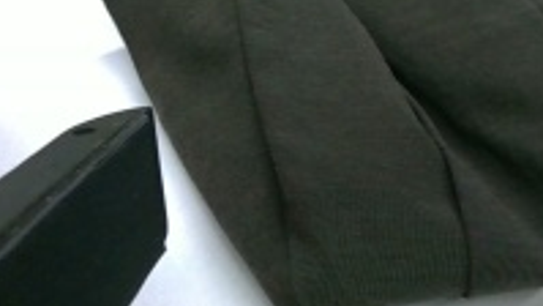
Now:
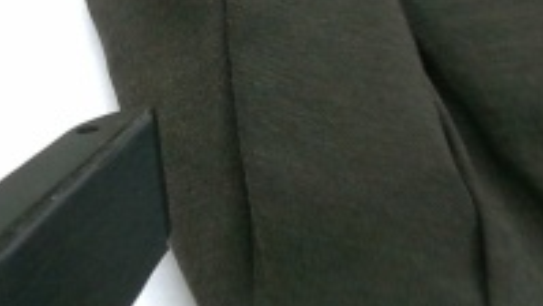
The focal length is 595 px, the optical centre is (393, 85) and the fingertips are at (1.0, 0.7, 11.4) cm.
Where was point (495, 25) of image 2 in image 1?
[438, 34]
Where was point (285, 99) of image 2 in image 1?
[293, 101]
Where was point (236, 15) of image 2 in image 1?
[251, 51]
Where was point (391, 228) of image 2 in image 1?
[382, 173]
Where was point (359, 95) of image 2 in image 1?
[345, 91]
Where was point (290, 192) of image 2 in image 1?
[305, 159]
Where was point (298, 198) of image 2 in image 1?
[312, 162]
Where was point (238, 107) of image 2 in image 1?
[261, 109]
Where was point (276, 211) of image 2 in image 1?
[297, 172]
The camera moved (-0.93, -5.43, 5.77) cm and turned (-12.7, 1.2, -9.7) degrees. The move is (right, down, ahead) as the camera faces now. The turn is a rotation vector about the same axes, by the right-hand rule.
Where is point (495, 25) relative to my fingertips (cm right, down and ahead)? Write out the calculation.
Same point in image 1: (438, 34)
Lens distortion: small
With the camera's turn undone = (438, 34) rotated by (12.7, -1.2, 9.7) degrees = (447, -95)
Shift in y = -95 - 25 = -120 px
Pixels from centre = -95 - 85 = -180 px
Depth = (focal length × move down - pixels from centre × move ahead) / shift = (595 × (-5.43) - (-180) × 5.77) / (-120) = (-3230.85 - (-1038.6)) / (-120) = -2192.25 / (-120) = 18.3 cm
Right of the camera = (x - centre x) × depth / focal length = (495 - 393) × 18.3 / 595 = 3.1 cm
Down from the camera = (y - centre y) × depth / focal length = (25 - 85) × 18.3 / 595 = -1.8 cm
From the fingertips = (right, down, depth) - fingertips = (3.1, -1.8, 18.3) - (1.0, 0.7, 11.4) = (2.1, -2.5, 6.9) cm
Between the fingers? no
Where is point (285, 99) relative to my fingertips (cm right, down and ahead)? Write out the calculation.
Same point in image 1: (293, 101)
Lens distortion: small
With the camera's turn undone = (293, 101) rotated by (12.7, -1.2, 9.7) degrees = (288, -51)
Shift in y = -51 - 99 = -150 px
Pixels from centre = -51 - 85 = -136 px
Depth = (focal length × move down - pixels from centre × move ahead) / shift = (595 × (-5.43) - (-136) × 5.77) / (-150) = (-3230.85 - (-784.72)) / (-150) = -2446.13 / (-150) = 16.3 cm
Right of the camera = (x - centre x) × depth / focal length = (285 - 393) × 16.3 / 595 = -3.0 cm
Down from the camera = (y - centre y) × depth / focal length = (99 - 85) × 16.3 / 595 = 0.4 cm
From the fingertips = (right, down, depth) - fingertips = (-3.0, 0.4, 16.3) - (1.0, 0.7, 11.4) = (-4.0, -0.3, 4.9) cm
Between the fingers? no
